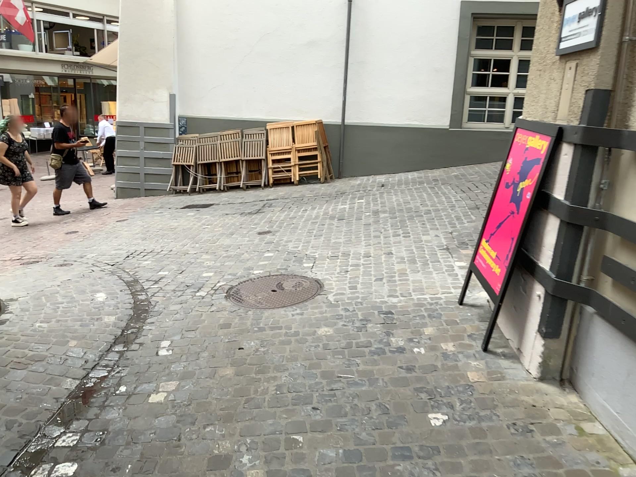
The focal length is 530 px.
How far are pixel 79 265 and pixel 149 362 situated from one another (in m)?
2.18

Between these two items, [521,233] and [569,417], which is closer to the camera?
[569,417]

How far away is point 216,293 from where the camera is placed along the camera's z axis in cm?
415

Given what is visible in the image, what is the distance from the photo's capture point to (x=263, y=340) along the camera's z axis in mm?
3258

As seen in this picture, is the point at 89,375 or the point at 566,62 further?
the point at 89,375

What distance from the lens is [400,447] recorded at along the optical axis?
221 cm

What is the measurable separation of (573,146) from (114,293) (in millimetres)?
3349

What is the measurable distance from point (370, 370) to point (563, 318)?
39.0 inches

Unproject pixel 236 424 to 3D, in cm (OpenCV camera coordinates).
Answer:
(-35, 85, 242)

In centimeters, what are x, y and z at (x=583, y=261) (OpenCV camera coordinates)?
(126, 10, 246)

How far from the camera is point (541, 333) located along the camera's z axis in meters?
2.62

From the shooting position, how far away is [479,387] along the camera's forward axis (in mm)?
2611

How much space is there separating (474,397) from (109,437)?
1.69 meters

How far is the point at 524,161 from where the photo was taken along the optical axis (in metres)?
3.00

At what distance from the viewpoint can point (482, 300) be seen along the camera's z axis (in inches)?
144

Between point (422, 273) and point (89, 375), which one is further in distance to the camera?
point (422, 273)

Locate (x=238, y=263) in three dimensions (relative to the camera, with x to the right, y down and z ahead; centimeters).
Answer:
(-68, 23, 488)

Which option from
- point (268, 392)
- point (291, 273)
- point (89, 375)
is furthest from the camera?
point (291, 273)

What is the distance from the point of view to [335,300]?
12.5ft

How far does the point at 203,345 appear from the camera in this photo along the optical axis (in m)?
3.24

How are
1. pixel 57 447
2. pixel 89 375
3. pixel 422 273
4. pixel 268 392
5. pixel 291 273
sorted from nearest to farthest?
pixel 57 447
pixel 268 392
pixel 89 375
pixel 422 273
pixel 291 273

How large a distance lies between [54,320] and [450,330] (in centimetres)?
256

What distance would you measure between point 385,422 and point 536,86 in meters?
2.06
